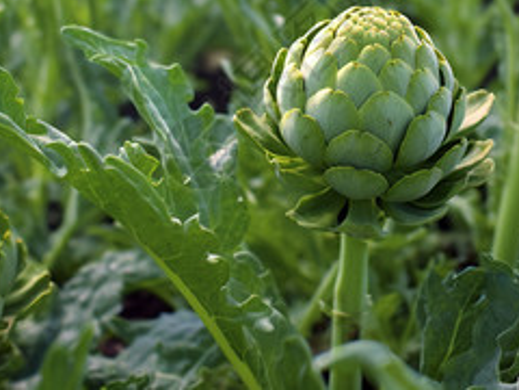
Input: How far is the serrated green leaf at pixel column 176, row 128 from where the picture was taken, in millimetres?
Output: 699 millimeters.
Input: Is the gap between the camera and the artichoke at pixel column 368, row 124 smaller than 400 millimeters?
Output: Nope.
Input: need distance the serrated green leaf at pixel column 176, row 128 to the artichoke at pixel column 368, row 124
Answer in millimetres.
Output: 117 millimeters.
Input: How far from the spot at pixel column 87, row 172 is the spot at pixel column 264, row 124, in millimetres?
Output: 74 millimeters.
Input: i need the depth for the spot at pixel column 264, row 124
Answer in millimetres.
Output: 643 millimeters.
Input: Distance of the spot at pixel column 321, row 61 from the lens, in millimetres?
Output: 619 millimeters.
